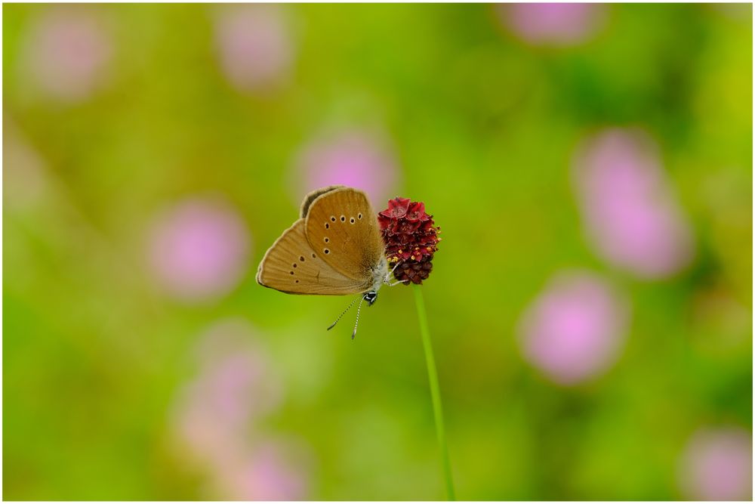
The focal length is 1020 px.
Prompt: the flower head floret, width
I need it in cm. No need to be exact.
Response: Looks like 1 centimeter.

Prompt: Guess how far the flower head floret is from the lens. I need it in cm. No need to be exact.
Response: That's 16 centimeters.

